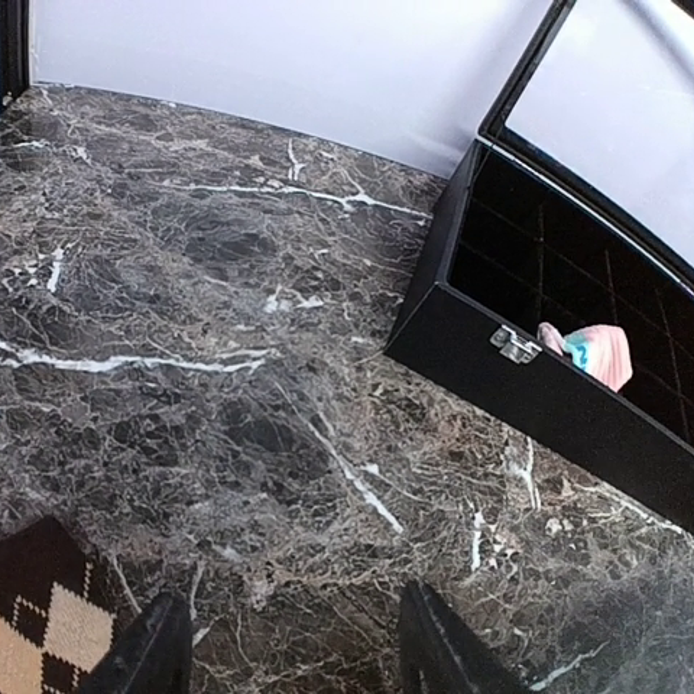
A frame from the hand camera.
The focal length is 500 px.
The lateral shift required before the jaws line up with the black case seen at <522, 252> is 0.21 m right.
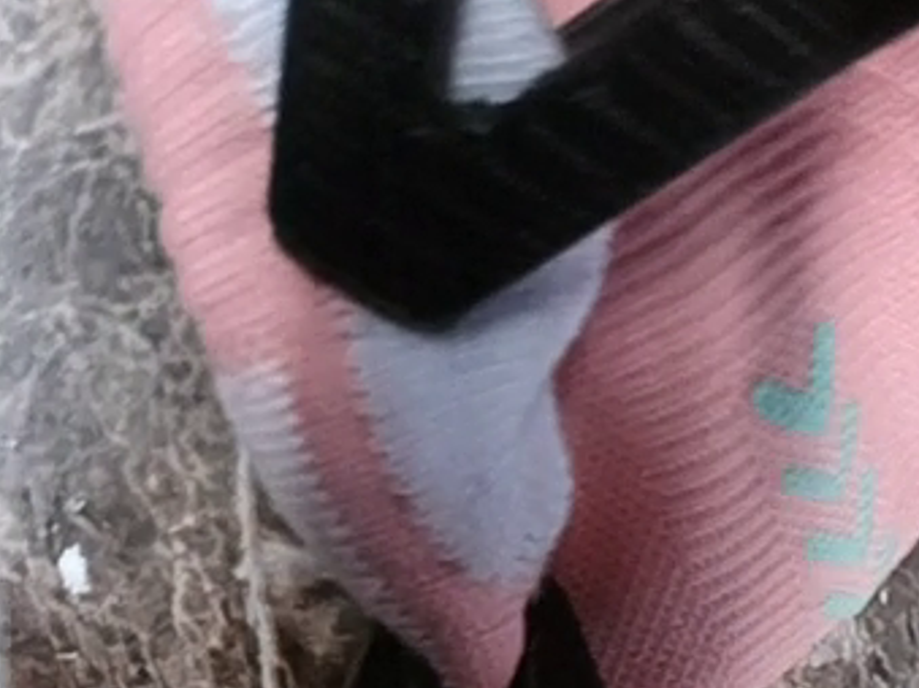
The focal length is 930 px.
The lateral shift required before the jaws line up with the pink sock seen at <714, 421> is 0.02 m right.
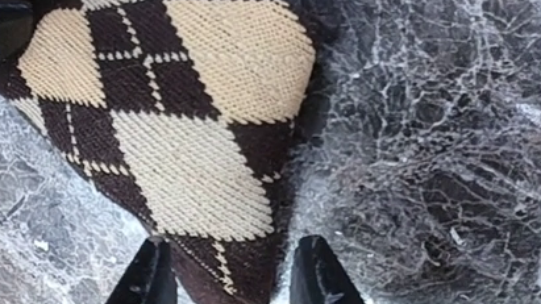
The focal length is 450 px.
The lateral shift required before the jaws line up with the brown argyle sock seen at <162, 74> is 0.02 m left.
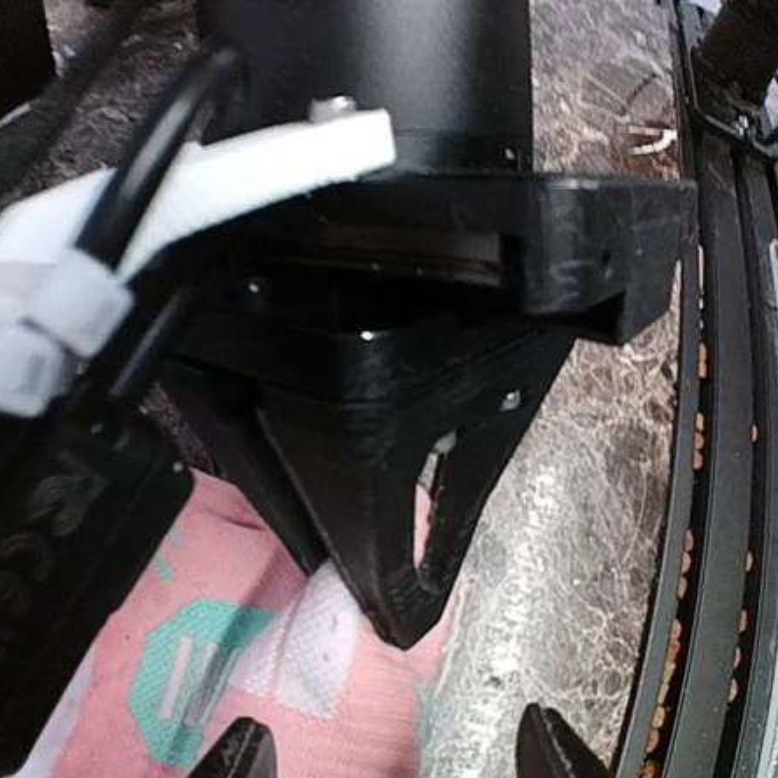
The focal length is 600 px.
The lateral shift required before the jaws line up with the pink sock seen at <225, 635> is 0.04 m left.
